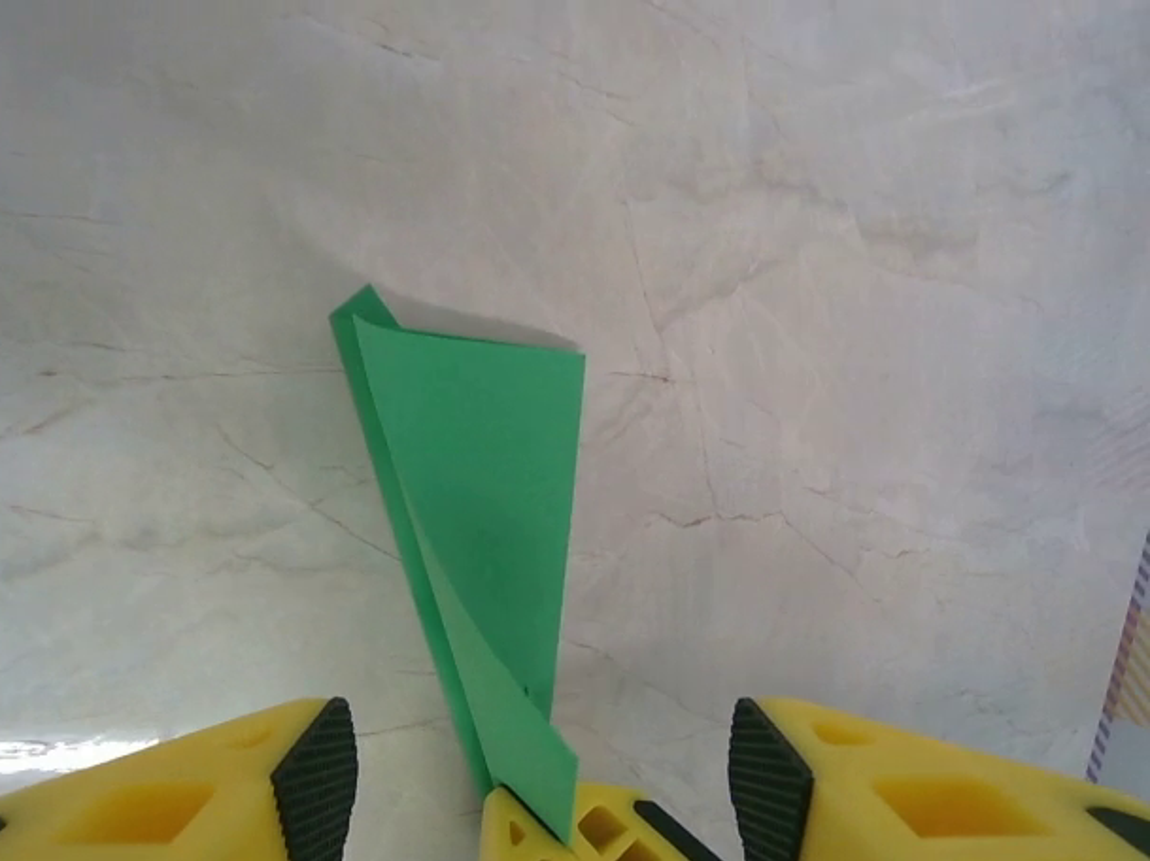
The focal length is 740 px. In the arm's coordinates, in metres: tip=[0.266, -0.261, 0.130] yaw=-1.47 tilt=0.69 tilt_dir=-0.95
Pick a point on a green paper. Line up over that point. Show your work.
Green paper: at (467, 420)
Going straight down, the gripper lands at: (272, 549)
Gap right in the picture ≈ 0.054 m
Gap up in the picture ≈ 0.030 m
Picture right, in the arm's axes = (cos(yaw), sin(yaw)) = (cos(-1.47), sin(-1.47)) = (0.101, -0.995)
Picture up, in the arm's axes = (-sin(yaw), cos(yaw)) = (0.995, 0.101)
Move = gap right × picture right + gap up × picture up = 0.054 × (0.101, -0.995) + 0.030 × (0.995, 0.101) = (0.035, -0.051) m
Target = tip + move = (0.266, -0.261) + (0.035, -0.051) = (0.301, -0.312) m
Length of the move = √(0.035² + (-0.051)²) = 0.062 m
Lined up already (within 0.02 m)? 0.062 ≥ 0.02, so no
